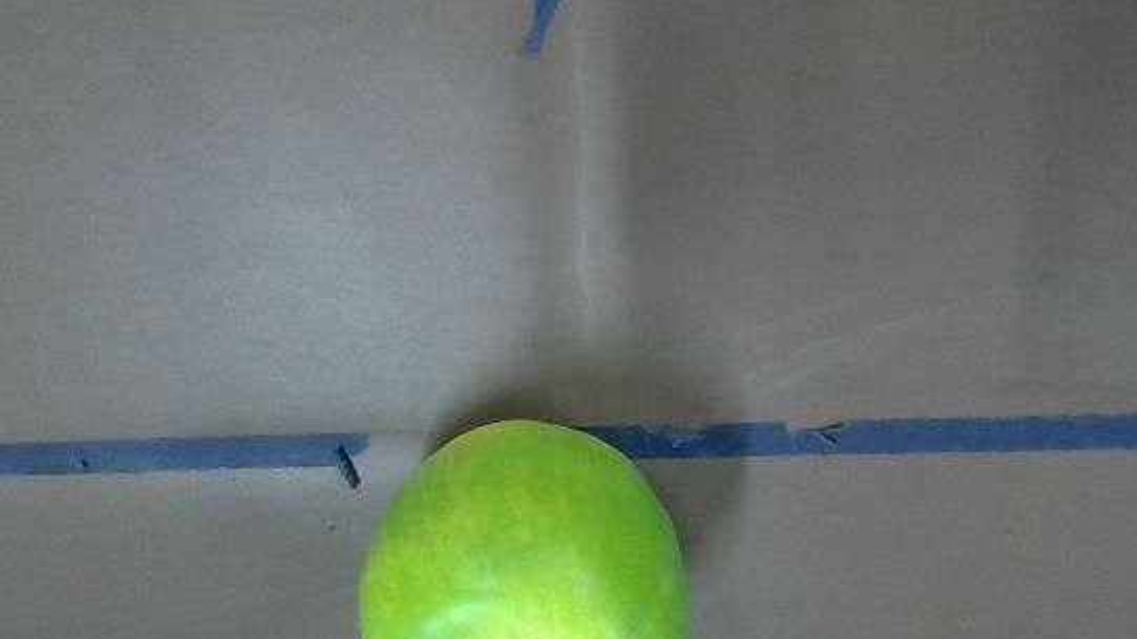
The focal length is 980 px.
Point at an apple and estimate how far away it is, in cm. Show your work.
Position in the image: (526, 587)
Opposite edges: (360, 601), (686, 601)
Span in pixels = 686 - 360 = 326 px
Real span ~ 7.1 cm
Distance from the camera = focal length * real span / span in pixels = 980 * 7.1 / 326 = 21.3 cm
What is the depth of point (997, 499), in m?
0.255
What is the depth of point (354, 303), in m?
0.247
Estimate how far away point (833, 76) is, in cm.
21.8
